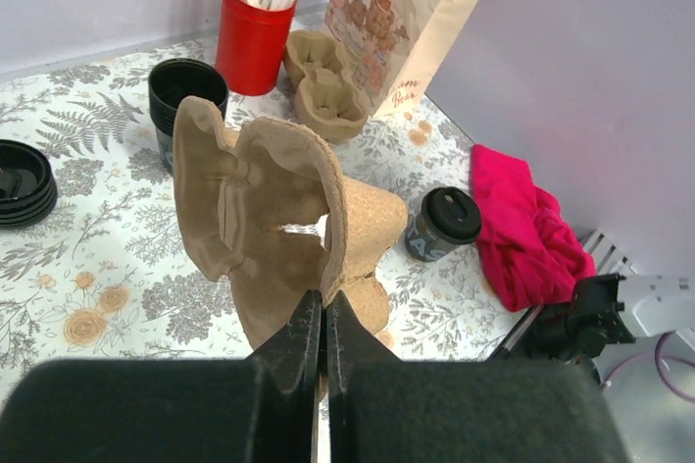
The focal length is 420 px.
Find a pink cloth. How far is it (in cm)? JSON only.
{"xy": [537, 260], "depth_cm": 66.1}
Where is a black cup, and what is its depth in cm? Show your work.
Pixel: (445, 228)
Opposite edges: (404, 240), (475, 204)
Apparent size = sqrt((475 - 404)^2 + (240 - 204)^2) = 80 px
Actual size ≈ 11.2 cm
Distance from the camera = focal length * actual size / apparent size = 420 * 11.2 / 80 = 58.8 cm
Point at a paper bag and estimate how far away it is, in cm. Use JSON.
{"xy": [396, 34], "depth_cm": 66.6}
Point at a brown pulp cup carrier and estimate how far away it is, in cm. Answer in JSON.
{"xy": [260, 180], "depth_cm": 16.9}
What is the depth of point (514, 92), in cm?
81.4
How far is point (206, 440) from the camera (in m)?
0.030
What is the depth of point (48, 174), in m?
0.462
